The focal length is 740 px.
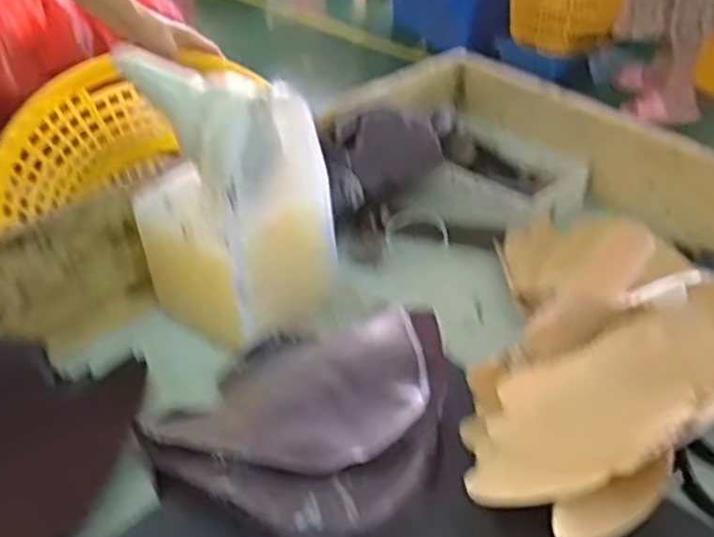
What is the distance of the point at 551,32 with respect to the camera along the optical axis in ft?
8.022

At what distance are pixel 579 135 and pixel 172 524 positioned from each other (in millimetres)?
513

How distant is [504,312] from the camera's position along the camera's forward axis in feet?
2.001

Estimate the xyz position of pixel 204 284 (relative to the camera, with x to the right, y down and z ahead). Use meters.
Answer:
(-0.115, 0.012, 0.560)

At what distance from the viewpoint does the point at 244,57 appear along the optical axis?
275.3 cm

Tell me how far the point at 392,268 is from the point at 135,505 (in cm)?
30.7

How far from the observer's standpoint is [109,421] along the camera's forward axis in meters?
0.527

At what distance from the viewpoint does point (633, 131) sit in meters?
0.681

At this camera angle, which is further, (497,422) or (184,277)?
(184,277)

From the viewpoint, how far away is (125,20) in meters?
0.925

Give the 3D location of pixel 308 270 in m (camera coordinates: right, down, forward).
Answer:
(-0.038, 0.002, 0.590)

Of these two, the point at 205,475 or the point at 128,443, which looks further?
the point at 128,443

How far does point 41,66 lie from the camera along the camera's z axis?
112.9 centimetres

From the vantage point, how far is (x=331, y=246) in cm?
60.1

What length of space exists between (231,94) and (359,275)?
217 mm

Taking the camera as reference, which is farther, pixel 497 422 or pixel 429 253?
pixel 429 253

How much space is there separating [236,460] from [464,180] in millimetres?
386

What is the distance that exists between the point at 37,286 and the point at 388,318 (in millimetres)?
273

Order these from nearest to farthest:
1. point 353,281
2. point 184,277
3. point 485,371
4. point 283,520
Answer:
point 283,520, point 485,371, point 184,277, point 353,281

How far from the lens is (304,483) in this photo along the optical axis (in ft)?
1.419

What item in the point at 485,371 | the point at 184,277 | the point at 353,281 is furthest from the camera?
the point at 353,281

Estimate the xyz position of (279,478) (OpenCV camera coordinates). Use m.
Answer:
(-0.045, 0.123, 0.433)

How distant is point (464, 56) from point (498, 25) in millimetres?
1864
